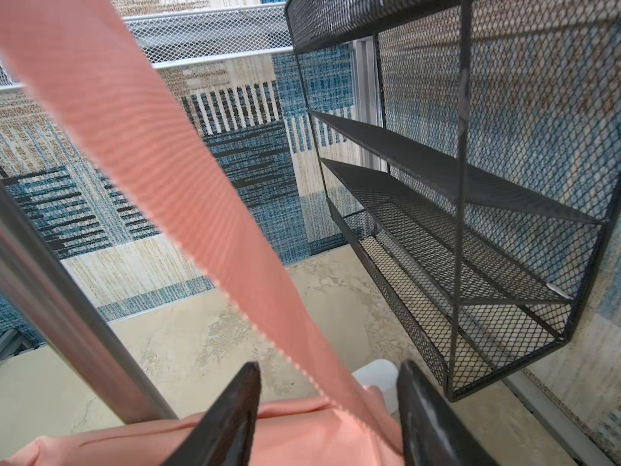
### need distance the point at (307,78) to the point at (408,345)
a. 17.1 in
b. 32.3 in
a

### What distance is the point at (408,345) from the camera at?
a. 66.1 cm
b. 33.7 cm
b

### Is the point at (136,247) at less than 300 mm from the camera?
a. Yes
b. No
b

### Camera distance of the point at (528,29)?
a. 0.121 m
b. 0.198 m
b

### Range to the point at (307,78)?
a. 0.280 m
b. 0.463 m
b

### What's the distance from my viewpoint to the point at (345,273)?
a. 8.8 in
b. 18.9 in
b

